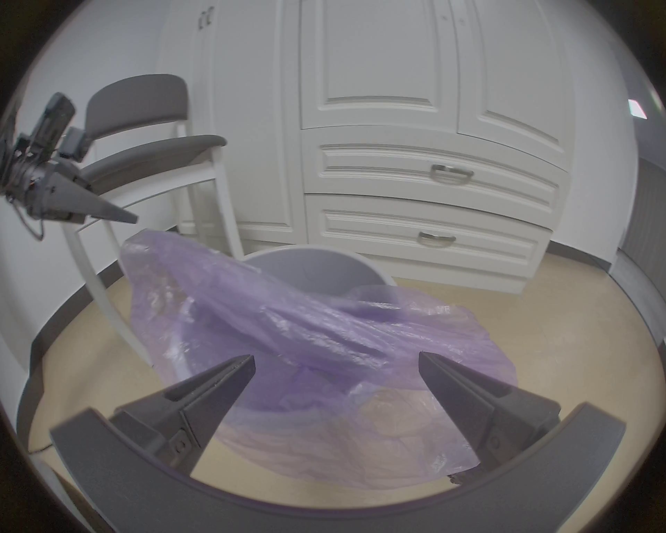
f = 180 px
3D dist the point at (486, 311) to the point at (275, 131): 82 centimetres
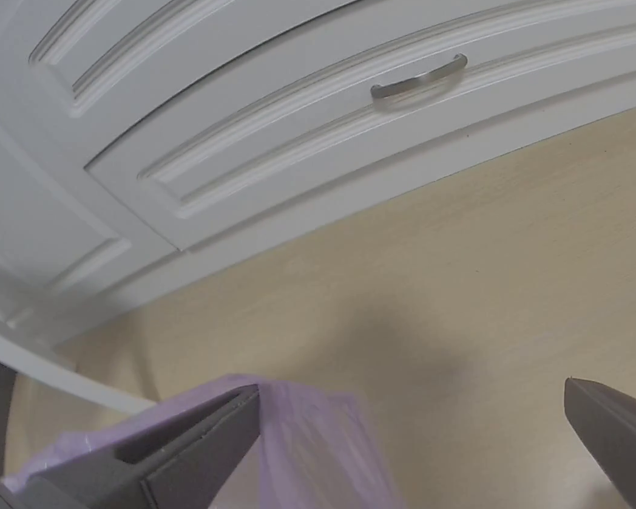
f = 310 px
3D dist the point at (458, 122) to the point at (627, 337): 30 centimetres
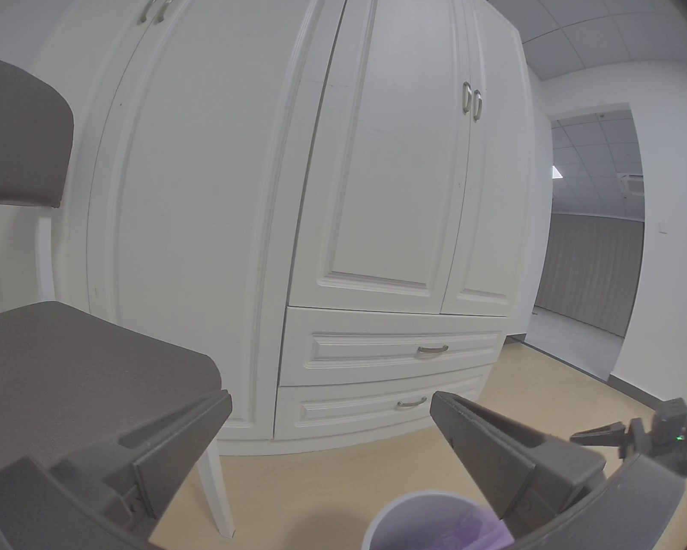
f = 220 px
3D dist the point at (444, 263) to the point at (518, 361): 159 centimetres
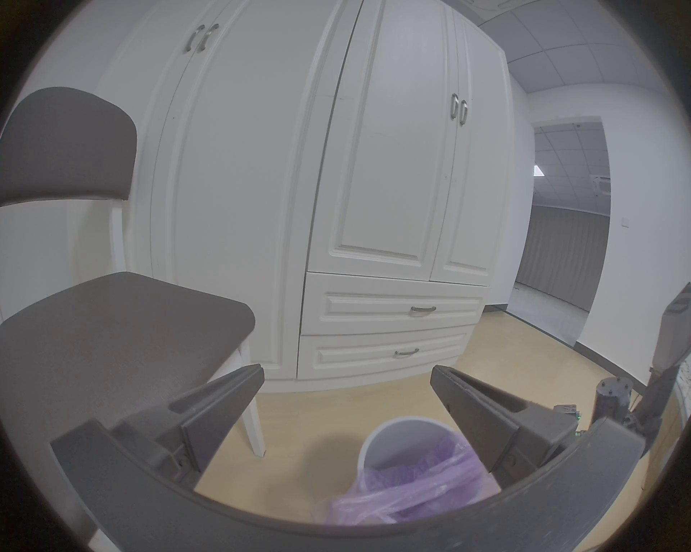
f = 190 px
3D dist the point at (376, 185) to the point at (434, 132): 28 centimetres
